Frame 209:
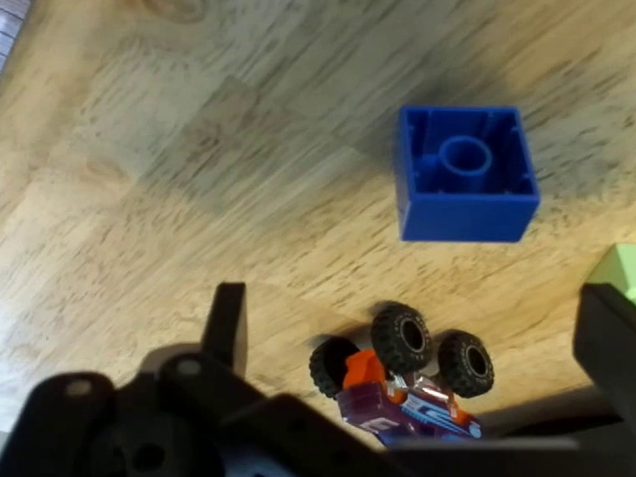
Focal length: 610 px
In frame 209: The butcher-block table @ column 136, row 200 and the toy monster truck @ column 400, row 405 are 5.2 inches apart.
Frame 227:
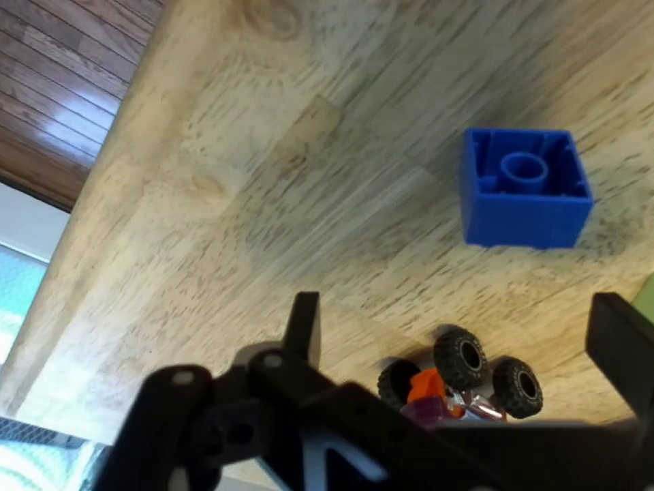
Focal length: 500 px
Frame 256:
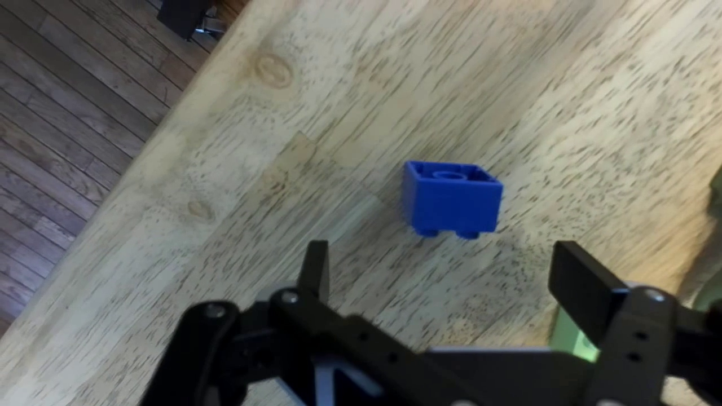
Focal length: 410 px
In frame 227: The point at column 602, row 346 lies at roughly 5.7 inches from the camera.
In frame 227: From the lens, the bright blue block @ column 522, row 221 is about 5.3 inches away.
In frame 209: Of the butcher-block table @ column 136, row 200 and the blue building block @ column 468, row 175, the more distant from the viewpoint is the butcher-block table.
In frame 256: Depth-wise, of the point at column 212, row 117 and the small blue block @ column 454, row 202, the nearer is the small blue block @ column 454, row 202.
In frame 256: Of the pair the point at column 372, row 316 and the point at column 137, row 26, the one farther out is the point at column 137, row 26.
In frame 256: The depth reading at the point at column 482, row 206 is 5.8 inches.
